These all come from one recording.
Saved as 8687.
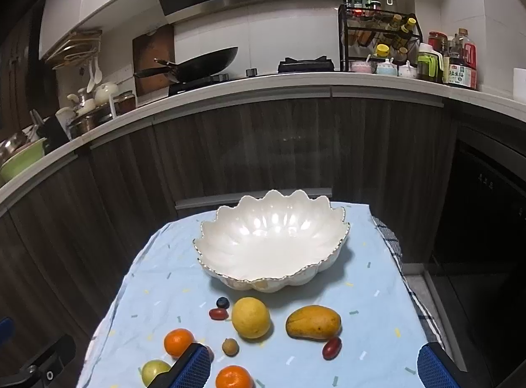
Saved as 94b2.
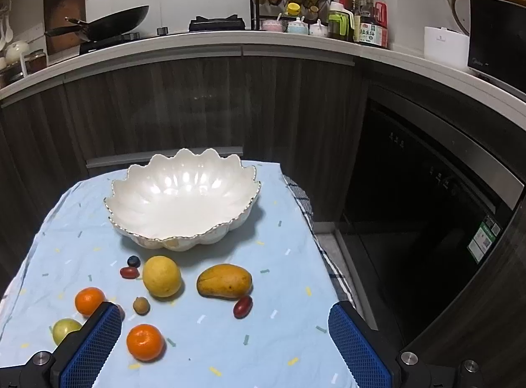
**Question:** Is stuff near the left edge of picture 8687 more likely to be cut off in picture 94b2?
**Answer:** yes

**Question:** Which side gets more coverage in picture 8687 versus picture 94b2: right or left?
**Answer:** left

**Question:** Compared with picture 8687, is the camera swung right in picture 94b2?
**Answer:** yes

